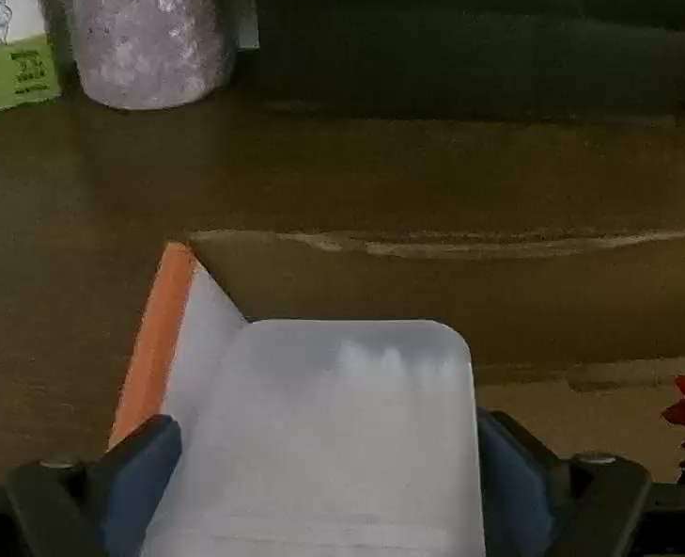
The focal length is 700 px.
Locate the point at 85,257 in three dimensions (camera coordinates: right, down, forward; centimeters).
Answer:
(-12.5, -1.0, 32.6)

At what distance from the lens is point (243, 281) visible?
0.226 m

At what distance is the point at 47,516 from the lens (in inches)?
3.21

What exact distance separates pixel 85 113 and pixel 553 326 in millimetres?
334

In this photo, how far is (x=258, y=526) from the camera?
0.113 metres

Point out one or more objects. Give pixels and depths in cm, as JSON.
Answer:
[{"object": "brown table", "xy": [111, 189], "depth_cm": 36.6}, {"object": "open cardboard box", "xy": [571, 274], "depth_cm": 22.1}, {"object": "translucent white plastic box", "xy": [327, 471], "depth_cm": 12.3}]

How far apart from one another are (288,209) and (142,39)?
0.151 m

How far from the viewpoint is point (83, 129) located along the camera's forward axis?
41.5 centimetres

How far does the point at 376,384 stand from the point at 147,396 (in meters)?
0.064

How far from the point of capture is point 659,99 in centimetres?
38.6

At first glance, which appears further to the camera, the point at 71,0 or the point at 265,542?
the point at 71,0

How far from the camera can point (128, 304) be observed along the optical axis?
0.993 feet

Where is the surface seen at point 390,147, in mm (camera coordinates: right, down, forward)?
(27, -73, 387)

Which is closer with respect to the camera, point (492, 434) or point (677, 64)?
point (492, 434)

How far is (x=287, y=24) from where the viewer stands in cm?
38.2

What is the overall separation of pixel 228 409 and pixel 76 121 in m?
0.345

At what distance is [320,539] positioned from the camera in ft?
0.361

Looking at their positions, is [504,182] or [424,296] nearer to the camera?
[424,296]
